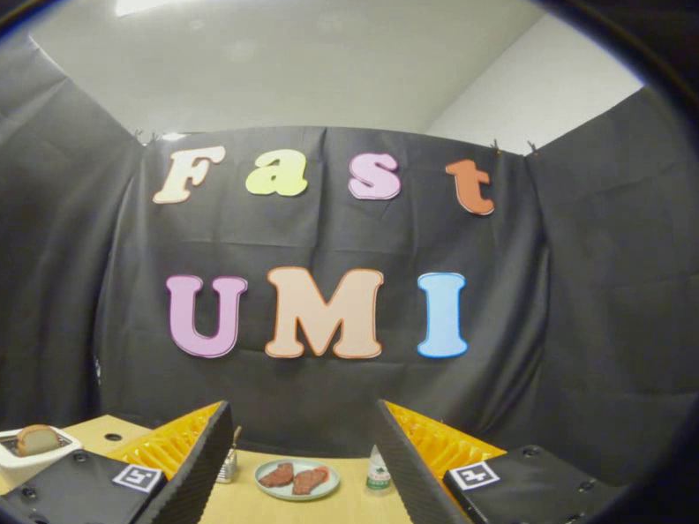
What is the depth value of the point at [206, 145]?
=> Roughly 1077 millimetres.
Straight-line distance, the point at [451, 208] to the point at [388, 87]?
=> That's roughly 1734 millimetres.
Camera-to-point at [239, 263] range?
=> The point at [239, 263] sits about 912 millimetres away.
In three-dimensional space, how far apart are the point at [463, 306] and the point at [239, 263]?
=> Somewhere around 756 millimetres.
